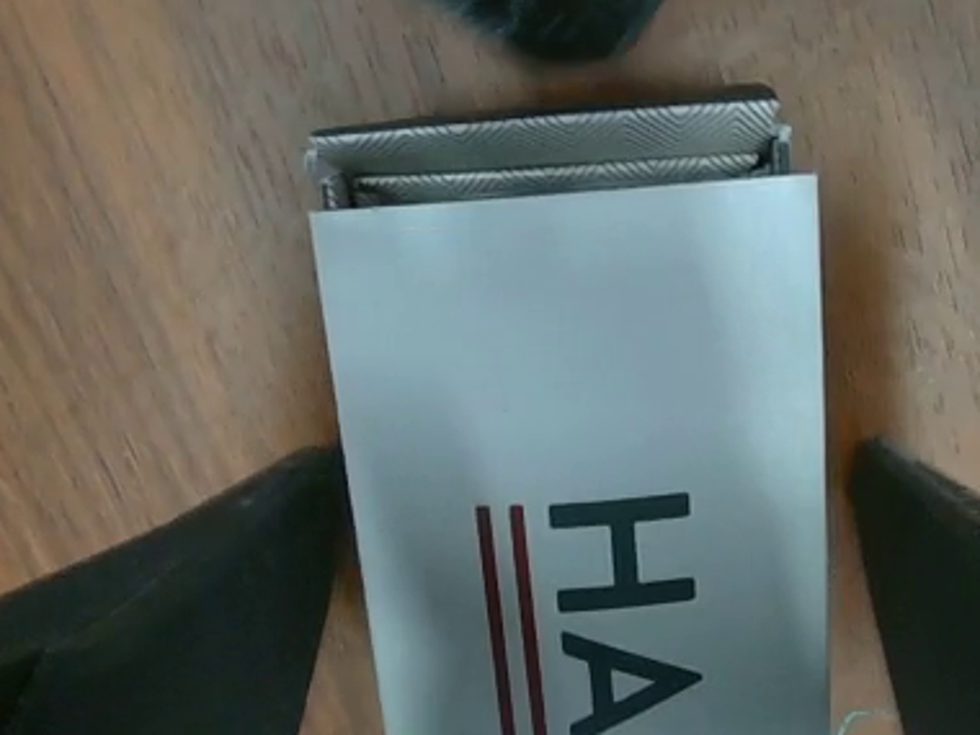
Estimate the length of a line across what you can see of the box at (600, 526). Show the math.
Physical span ≈ 5.3 cm
Edge pixels: (360, 535), (824, 518)
Span in pixels = √((824 - 360)² + (535 - 518)²) = 464 px
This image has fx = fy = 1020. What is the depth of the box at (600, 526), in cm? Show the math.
Distance = focal length × physical span / span in pixels = 1020 × 5.3 / 464 = 11.7 cm
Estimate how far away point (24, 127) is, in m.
0.143
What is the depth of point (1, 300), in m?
0.149
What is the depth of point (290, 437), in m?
0.153
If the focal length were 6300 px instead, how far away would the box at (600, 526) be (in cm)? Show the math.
Distance = focal length × physical span / span in pixels = 6300 × 5.3 / 464 = 72.0 cm
